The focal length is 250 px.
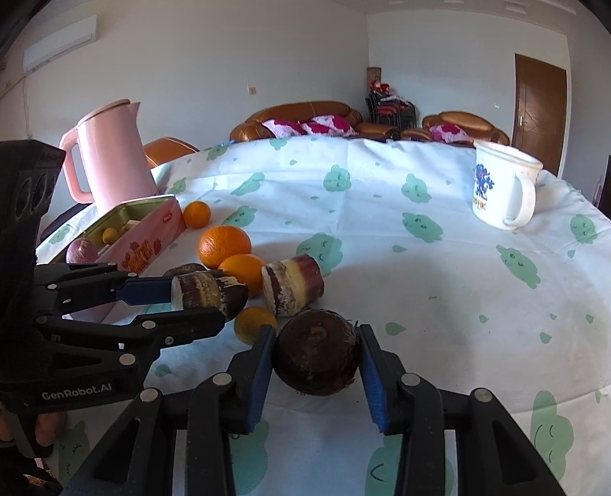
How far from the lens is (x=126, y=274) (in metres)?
0.140

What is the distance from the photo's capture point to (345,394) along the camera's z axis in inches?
4.69

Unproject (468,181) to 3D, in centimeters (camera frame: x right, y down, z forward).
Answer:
(25.2, -10.9, 32.1)

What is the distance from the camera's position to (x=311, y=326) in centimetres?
10.7

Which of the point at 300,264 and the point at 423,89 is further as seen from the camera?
the point at 423,89

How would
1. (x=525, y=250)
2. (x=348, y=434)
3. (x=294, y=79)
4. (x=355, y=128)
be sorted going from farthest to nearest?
(x=355, y=128)
(x=294, y=79)
(x=525, y=250)
(x=348, y=434)

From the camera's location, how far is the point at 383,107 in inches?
135.35

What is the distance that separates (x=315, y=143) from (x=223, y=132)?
2566mm

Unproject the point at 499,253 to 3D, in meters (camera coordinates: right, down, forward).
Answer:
(0.201, 0.002, 0.203)

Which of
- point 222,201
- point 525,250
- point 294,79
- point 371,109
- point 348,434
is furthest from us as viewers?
point 371,109

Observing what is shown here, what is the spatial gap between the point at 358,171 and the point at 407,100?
4.271m

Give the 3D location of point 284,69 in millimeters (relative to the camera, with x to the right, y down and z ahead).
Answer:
(-294, -2354, 2672)

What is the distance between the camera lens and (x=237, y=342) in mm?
156

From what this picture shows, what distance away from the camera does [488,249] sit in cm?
21.1

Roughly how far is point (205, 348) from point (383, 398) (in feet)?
0.423

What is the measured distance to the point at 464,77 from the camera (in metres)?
2.623

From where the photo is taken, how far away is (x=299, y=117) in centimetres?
278.3

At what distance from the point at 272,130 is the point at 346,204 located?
2.430 meters

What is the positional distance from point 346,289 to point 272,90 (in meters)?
3.268

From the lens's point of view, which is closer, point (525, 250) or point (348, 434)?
point (348, 434)

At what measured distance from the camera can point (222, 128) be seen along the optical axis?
8.144 feet

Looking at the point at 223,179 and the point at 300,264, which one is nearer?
the point at 300,264

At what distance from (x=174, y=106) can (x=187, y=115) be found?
0.176 m
